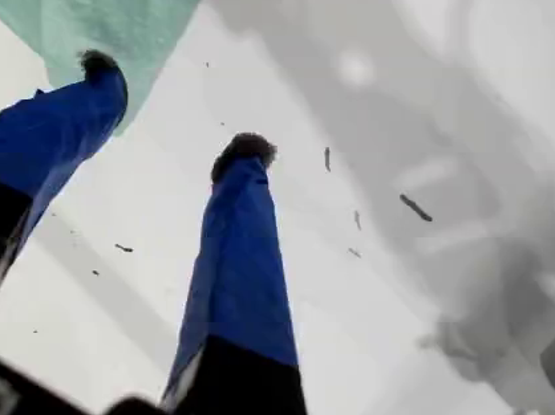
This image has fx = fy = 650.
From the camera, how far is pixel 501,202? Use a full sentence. The camera sees pixel 501,202 at a depth of 25.0 centimeters.
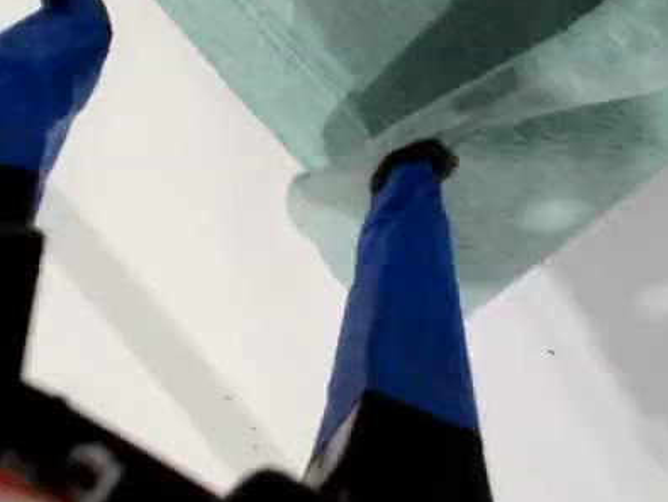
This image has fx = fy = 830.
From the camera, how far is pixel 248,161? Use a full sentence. The camera sees pixel 248,161 at a depth of 23.5 centimeters.
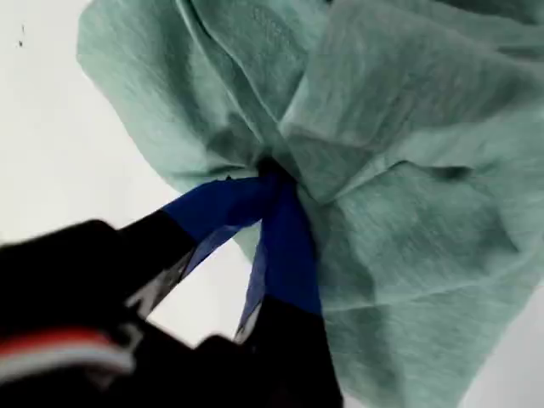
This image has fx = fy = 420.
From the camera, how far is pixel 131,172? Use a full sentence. The camera sees pixel 131,172 at a depth of 22.6 centimeters.
